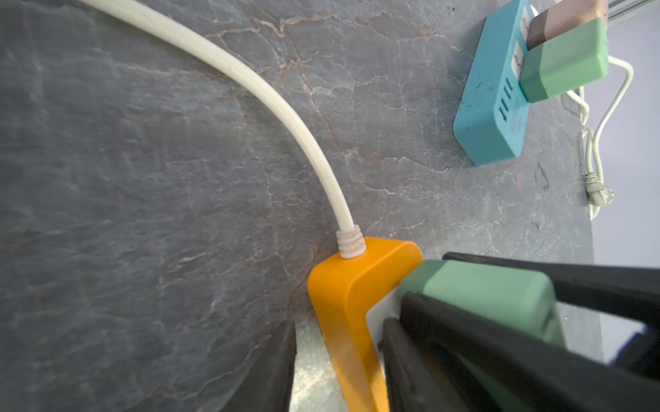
Q1. From the camera, how far is the tan plug seen at (564, 17)?
A1. roughly 19.2 cm

Q2. Estimate depth: point (598, 220).
A2. roughly 42.8 cm

Q3. Compared with point (219, 296), is point (420, 122) farther from the camera?
A3. yep

Q4. What's the distance from my viewpoint to point (252, 234)?
A4. roughly 10.1 cm

Q5. distance from camera to point (136, 398)?
A5. roughly 7.7 cm

Q6. If I'm looking through this camera, how far away is point (230, 285)?
A6. roughly 9.5 cm

Q7. What is the depth value of point (129, 367)?
A7. roughly 7.7 cm

